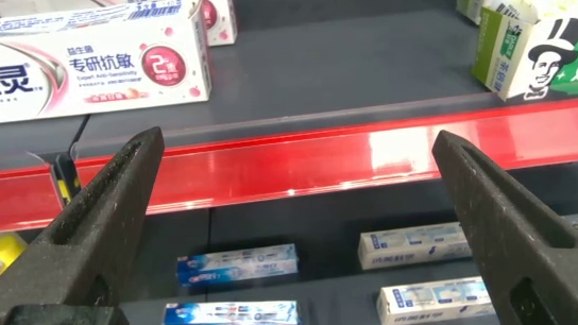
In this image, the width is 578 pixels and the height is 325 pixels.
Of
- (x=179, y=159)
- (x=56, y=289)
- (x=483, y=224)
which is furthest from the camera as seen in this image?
(x=179, y=159)

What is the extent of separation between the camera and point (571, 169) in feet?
2.361

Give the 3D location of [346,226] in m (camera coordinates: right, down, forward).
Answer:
(0.107, 0.118, 0.642)

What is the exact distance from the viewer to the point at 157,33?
0.679ft

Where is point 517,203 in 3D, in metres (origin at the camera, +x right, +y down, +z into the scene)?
(0.061, 0.011, 0.095)

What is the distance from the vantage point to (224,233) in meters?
0.639

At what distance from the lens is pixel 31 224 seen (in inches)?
8.48

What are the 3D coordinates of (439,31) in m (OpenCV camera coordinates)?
(0.130, -0.114, 0.303)

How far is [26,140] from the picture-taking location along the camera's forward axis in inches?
8.59

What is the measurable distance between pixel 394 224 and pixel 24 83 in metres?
0.589

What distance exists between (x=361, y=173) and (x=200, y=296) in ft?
1.435

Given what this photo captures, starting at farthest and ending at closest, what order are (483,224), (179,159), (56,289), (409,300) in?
(409,300), (179,159), (483,224), (56,289)

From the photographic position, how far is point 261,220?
655 millimetres

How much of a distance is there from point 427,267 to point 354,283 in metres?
0.126

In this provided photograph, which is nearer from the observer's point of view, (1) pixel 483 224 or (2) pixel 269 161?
(1) pixel 483 224

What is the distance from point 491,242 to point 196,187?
0.165 m

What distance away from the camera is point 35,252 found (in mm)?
73

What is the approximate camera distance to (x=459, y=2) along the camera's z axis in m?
0.326

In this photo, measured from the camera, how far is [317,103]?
9.12 inches

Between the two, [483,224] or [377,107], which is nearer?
[483,224]

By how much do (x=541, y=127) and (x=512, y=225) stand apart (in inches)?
7.15

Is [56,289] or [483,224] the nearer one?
[56,289]

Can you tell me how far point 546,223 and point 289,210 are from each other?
591 millimetres
